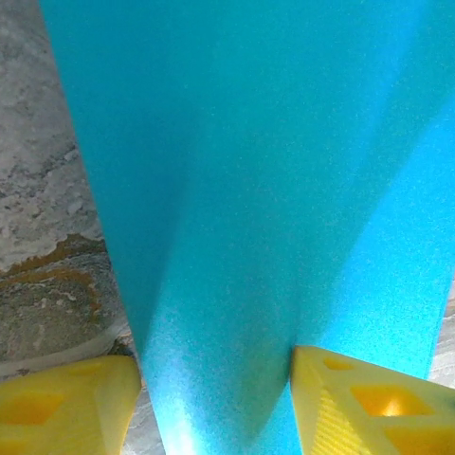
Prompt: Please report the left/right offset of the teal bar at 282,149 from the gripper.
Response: Right: 0.014 meters.

